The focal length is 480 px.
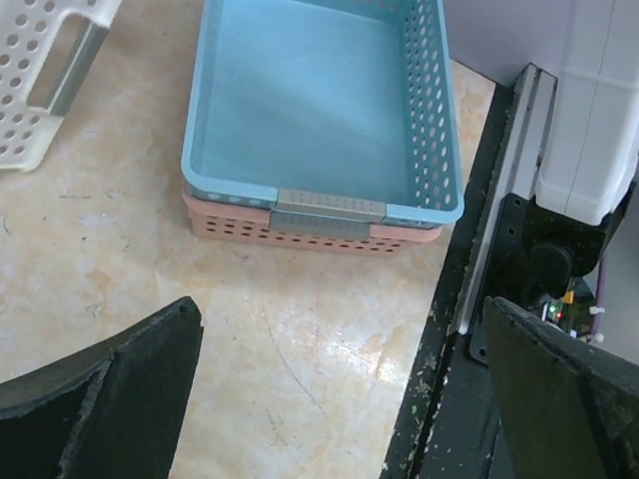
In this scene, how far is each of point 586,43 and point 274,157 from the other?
0.27m

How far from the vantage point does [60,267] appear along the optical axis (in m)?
0.39

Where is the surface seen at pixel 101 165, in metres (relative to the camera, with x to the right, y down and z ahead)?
(-0.193, -0.066, 0.433)

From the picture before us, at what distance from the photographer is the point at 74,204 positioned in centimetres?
41.4

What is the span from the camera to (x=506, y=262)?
1.524 ft

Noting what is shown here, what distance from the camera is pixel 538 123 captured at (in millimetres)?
591

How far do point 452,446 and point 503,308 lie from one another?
33.4 centimetres

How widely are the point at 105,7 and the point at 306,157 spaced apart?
0.653 ft

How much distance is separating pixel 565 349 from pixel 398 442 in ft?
1.14

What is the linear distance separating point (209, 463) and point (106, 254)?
0.617 ft

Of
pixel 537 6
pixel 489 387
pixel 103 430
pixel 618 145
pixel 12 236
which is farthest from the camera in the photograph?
pixel 537 6

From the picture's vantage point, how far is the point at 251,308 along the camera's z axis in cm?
41.7

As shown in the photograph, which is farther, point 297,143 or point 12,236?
point 297,143

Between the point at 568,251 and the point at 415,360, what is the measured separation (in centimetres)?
16.6

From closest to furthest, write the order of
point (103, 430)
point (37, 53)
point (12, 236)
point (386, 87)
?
point (103, 430) → point (37, 53) → point (12, 236) → point (386, 87)

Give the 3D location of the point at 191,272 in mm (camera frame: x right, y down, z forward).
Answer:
(-110, 28, 417)

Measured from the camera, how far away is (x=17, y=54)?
1.109 feet

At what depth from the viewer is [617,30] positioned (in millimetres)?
260

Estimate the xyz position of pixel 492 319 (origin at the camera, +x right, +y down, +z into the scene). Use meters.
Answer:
(0.050, 0.023, 0.136)

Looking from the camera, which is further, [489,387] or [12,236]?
[489,387]

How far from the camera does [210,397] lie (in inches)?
15.07

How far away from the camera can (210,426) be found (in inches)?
14.74

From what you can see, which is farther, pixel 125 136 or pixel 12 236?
pixel 125 136
